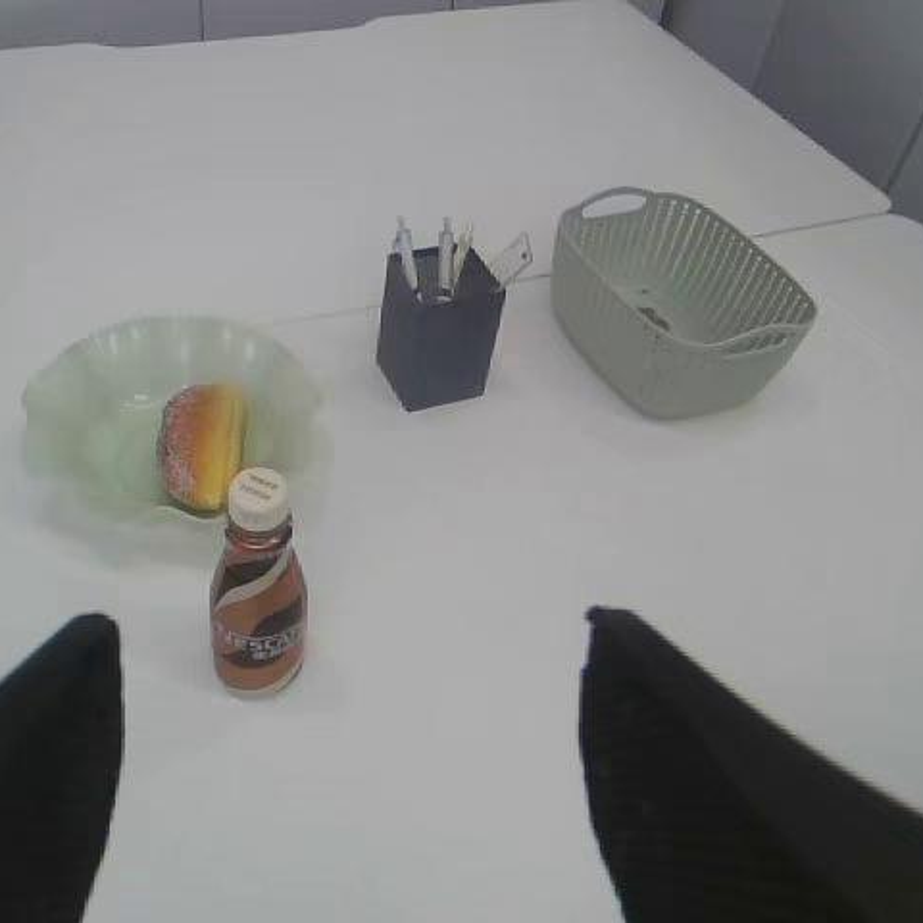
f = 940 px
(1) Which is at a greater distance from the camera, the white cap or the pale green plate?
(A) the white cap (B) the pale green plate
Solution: (B) the pale green plate
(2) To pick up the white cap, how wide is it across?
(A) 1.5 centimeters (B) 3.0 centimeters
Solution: (B) 3.0 centimeters
